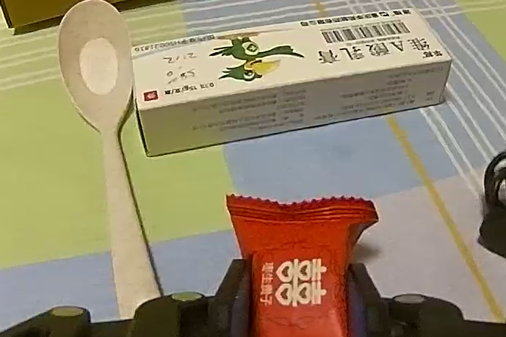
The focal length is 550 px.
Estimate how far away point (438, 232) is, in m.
0.191
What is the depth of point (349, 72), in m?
0.206
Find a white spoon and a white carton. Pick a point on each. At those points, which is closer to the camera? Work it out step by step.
White spoon: at (95, 37), depth ≈ 23.4 cm
White carton: at (201, 91), depth ≈ 19.4 cm
Depths: 19.4 < 23.4
Closer: white carton
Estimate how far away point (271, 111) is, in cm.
20.6
